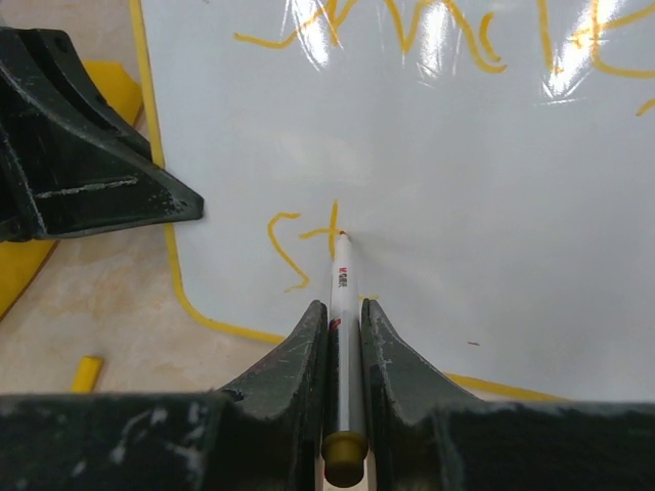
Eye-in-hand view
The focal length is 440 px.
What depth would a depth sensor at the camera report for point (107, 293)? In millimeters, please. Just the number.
328
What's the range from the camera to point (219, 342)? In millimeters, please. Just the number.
295
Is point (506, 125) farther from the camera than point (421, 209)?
no
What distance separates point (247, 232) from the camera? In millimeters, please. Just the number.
235
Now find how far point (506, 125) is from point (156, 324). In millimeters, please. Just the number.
254
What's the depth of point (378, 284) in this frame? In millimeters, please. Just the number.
220
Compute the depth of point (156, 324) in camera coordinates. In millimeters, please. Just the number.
309
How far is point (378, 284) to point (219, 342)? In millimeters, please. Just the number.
128
